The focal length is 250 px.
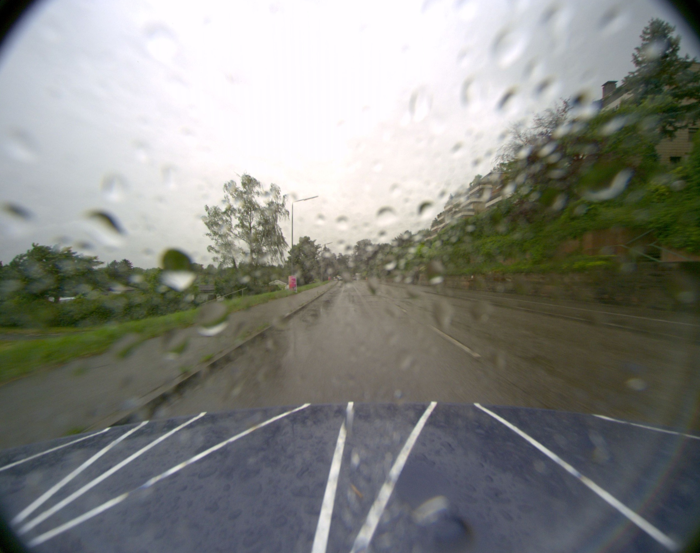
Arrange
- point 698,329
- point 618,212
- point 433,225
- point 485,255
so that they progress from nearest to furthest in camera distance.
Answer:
point 698,329 → point 618,212 → point 485,255 → point 433,225

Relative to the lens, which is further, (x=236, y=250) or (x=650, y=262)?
(x=236, y=250)

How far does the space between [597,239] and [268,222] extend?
94.5 ft

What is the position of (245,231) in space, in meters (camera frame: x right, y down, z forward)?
(-11.63, -5.28, 27.07)

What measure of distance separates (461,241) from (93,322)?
30.7 m

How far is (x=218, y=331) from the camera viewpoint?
731cm

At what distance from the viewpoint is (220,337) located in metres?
6.65

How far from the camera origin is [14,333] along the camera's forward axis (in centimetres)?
1706

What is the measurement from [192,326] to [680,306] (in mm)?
14624

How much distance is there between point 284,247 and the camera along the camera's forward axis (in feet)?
97.7

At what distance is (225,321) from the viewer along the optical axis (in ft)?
29.0

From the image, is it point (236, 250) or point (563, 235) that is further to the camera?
point (236, 250)

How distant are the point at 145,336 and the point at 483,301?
46.4 feet

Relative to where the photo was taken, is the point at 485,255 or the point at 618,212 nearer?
the point at 618,212

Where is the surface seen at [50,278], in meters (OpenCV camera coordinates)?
(-24.60, -0.07, 20.10)

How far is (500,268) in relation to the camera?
16339mm

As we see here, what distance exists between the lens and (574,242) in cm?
1176

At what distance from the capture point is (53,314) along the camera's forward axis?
18.3 m

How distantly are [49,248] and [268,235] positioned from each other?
57.8 feet

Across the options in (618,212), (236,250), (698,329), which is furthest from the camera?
(236,250)

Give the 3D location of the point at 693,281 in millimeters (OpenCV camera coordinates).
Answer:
(10206, 74, 7330)

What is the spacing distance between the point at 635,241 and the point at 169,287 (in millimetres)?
26505

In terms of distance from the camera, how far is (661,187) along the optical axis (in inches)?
552
